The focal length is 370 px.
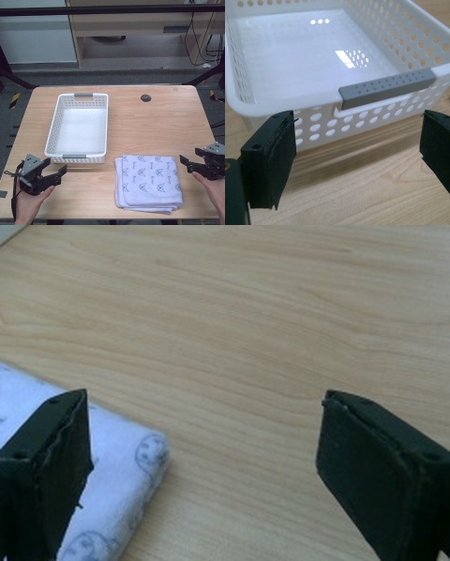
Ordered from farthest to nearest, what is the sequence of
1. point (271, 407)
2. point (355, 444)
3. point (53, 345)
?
point (53, 345) → point (271, 407) → point (355, 444)

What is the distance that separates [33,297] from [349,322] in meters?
0.23

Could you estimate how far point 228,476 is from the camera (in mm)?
183

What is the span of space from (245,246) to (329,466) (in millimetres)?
254

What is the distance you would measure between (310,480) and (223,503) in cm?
4.3

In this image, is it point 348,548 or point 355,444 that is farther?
point 348,548

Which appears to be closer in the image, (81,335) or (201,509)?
(201,509)

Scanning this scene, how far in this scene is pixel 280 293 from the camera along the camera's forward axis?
0.27m

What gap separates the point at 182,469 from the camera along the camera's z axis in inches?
7.28

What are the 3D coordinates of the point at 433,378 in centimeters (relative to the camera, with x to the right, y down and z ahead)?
(11.4, -0.8, 22.3)

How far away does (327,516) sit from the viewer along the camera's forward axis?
17.3 cm

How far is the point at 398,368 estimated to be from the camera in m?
0.23

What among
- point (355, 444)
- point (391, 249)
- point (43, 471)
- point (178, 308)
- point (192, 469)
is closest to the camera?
point (43, 471)

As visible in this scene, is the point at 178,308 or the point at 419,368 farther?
the point at 178,308

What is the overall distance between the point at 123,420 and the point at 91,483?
1.42 inches

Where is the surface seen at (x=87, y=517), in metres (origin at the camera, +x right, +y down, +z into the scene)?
(-0.054, 0.049, 0.141)

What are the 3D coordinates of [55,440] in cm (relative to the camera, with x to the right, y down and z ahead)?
(-3.5, 1.0, 7.3)

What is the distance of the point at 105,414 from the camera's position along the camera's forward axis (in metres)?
0.18

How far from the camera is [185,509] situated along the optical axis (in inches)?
6.80

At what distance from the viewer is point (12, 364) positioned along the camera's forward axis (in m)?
0.23

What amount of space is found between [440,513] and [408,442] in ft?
0.04

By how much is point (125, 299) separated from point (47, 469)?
22.1cm

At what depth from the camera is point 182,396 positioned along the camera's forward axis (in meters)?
0.21
